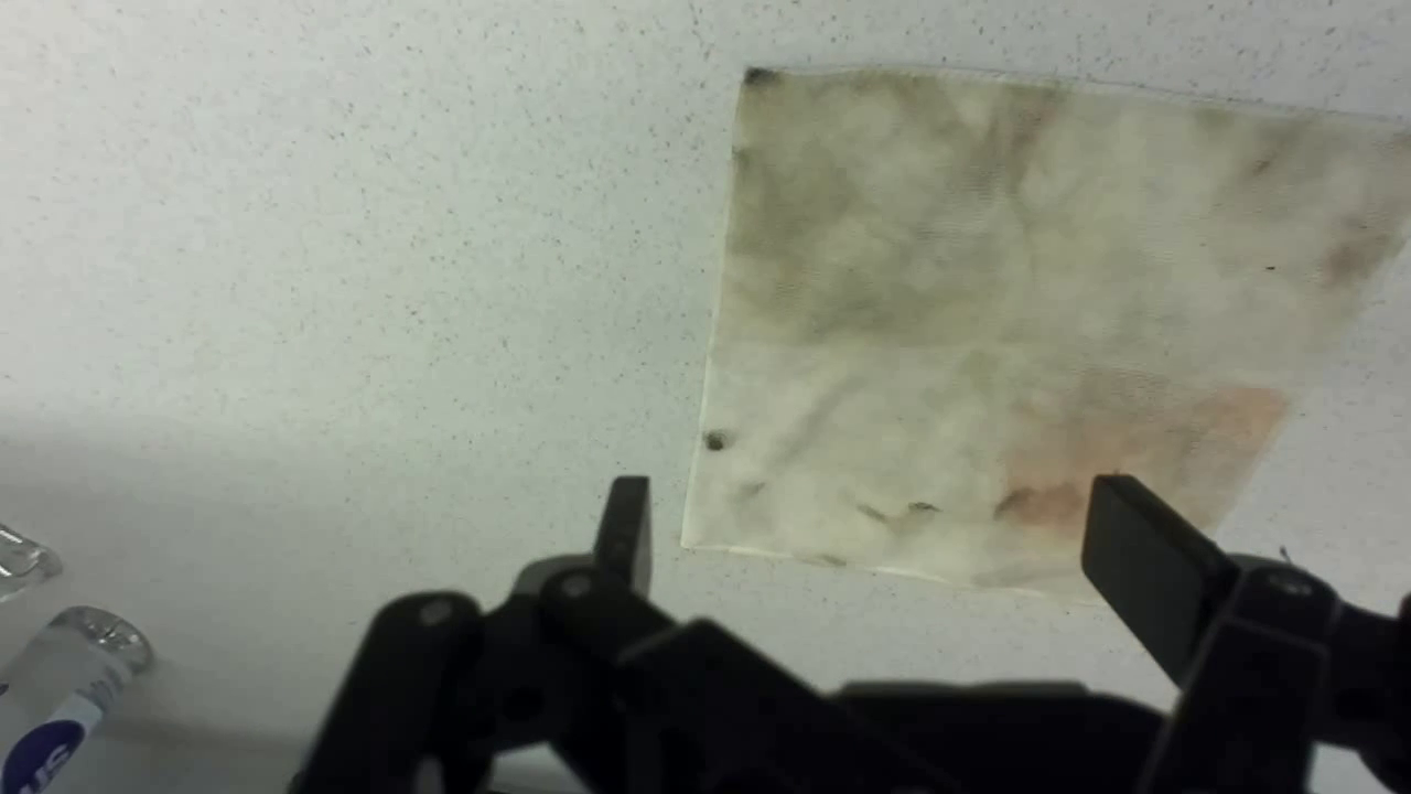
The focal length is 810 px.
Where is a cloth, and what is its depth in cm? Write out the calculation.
Location: (991, 276)
Edge pixels: (719, 296), (1320, 371)
Size in the image = √((1320 − 719)² + (371 − 296)²) = 606 px
True size ≈ 28.8 cm
Depth = focal length × true size ÷ size in the image = 810 × 28.8 ÷ 606 = 38.5 cm
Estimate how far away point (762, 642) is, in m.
0.542
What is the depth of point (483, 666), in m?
0.109
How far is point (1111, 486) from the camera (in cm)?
15.2
